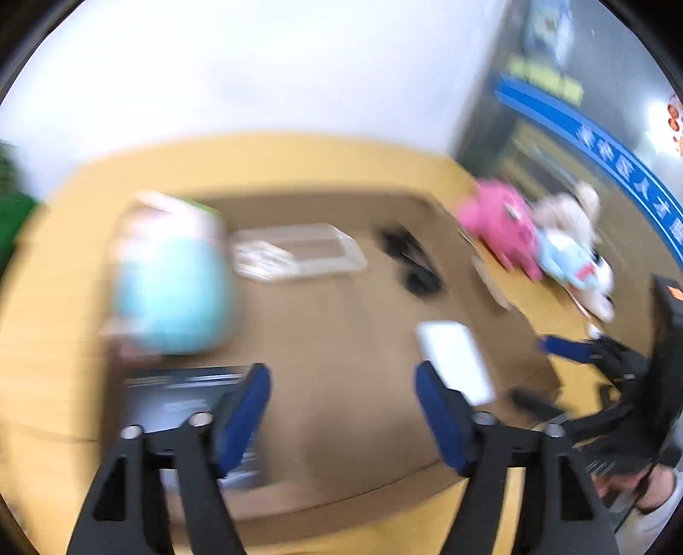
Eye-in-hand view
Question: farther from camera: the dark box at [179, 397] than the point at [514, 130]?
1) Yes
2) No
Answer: 2) No

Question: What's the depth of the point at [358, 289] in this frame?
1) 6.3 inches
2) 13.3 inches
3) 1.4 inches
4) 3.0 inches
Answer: 2) 13.3 inches

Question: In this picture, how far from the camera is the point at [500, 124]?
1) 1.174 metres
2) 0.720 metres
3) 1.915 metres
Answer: 2) 0.720 metres

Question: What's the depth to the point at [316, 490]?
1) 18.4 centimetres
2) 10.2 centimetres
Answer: 1) 18.4 centimetres

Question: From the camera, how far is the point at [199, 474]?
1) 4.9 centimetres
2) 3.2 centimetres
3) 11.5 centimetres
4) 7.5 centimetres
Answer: 1) 4.9 centimetres

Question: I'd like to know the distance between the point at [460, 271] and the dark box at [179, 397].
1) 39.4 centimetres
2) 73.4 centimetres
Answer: 1) 39.4 centimetres

